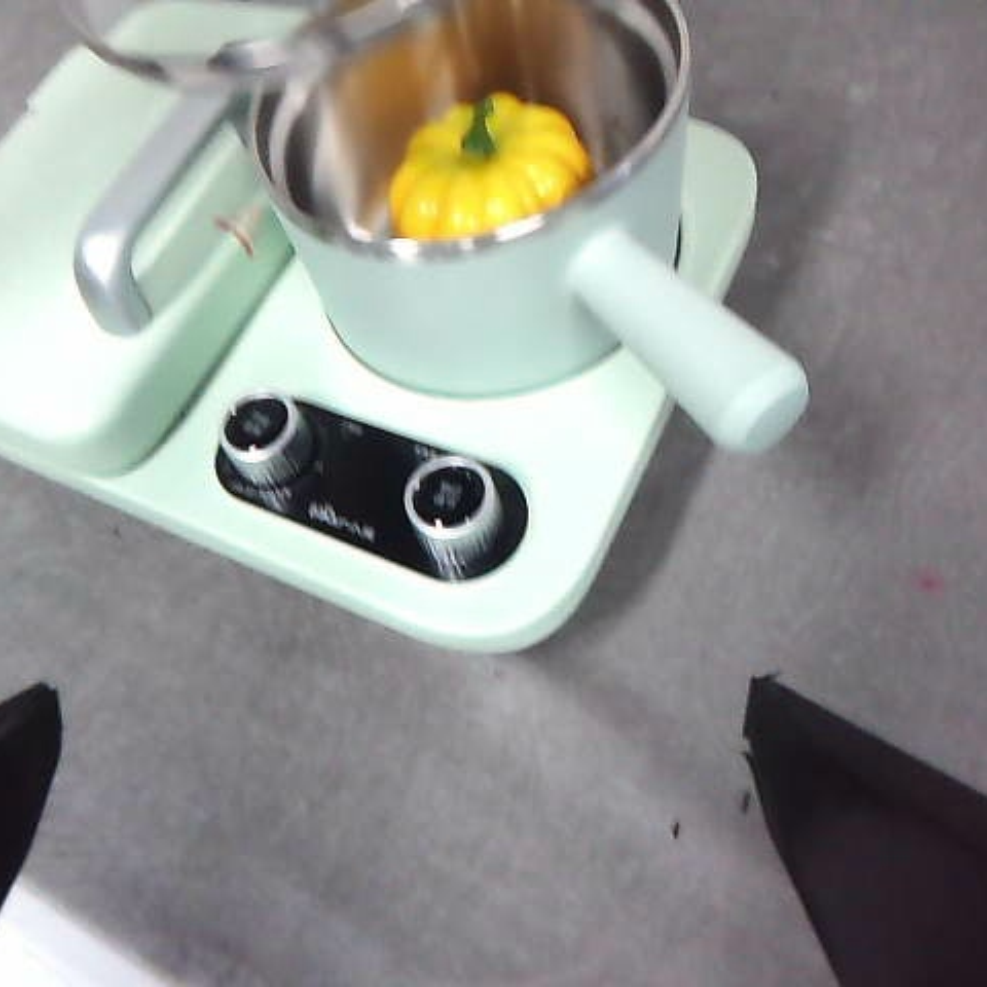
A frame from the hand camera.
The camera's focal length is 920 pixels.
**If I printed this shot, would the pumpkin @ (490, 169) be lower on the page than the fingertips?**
No.

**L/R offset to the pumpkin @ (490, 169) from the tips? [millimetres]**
33mm right.

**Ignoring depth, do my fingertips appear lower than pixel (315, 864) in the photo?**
No.

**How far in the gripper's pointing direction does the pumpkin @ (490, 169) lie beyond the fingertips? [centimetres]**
26.6cm.

